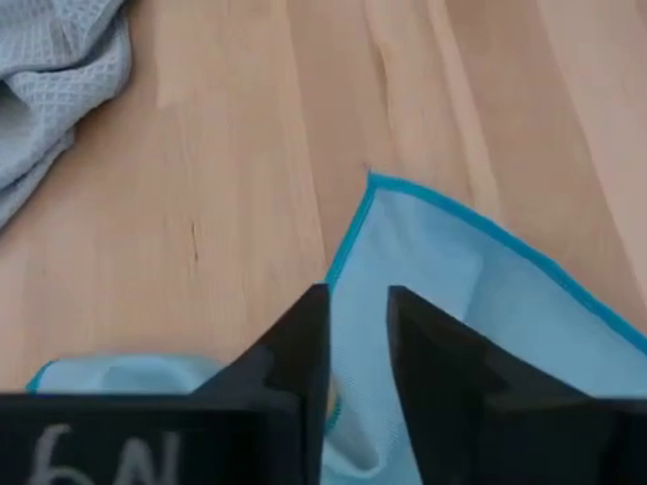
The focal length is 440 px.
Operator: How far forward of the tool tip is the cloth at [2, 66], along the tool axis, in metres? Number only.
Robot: 0.213
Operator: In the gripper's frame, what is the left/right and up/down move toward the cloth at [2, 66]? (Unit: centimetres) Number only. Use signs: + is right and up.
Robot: -21.7, 6.5
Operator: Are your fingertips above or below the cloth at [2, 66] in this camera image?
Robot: below
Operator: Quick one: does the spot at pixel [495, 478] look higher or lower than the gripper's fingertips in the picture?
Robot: lower
